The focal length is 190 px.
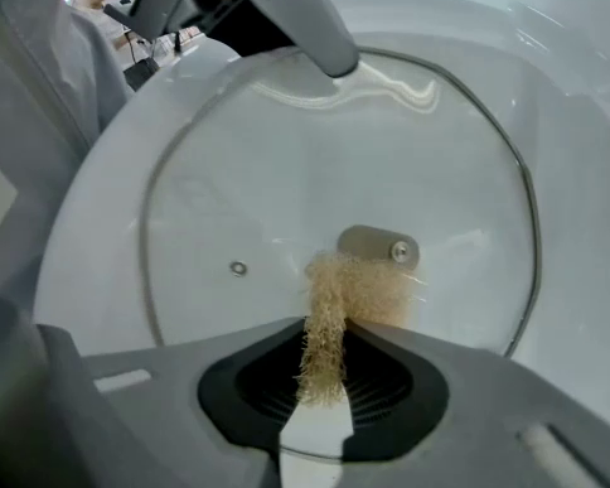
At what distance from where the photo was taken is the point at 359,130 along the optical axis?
0.156 m

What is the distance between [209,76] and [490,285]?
338mm

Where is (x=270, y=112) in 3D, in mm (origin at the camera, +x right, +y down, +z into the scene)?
(-35, -120, 153)

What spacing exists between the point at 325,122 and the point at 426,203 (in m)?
0.123

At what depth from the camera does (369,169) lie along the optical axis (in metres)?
0.159

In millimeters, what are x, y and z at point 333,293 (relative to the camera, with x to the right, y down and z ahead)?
(16, 29, 109)

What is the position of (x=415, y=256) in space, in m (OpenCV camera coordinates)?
(0.096, 0.013, 0.151)

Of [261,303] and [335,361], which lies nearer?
[335,361]

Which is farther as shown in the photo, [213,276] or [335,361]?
[213,276]

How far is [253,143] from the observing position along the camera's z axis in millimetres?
156

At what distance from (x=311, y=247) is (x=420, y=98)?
185 millimetres

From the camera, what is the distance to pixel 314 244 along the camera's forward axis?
0.160m

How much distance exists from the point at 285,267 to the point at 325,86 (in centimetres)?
17.4

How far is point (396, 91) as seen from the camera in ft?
0.459

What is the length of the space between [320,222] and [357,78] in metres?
0.148

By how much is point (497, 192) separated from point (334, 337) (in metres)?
0.212

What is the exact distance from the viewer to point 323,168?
0.529 feet

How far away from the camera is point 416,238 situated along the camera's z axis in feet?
0.502

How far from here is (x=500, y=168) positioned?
0.433 ft

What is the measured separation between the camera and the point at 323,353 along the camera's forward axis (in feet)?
0.302

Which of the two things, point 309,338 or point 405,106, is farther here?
point 405,106
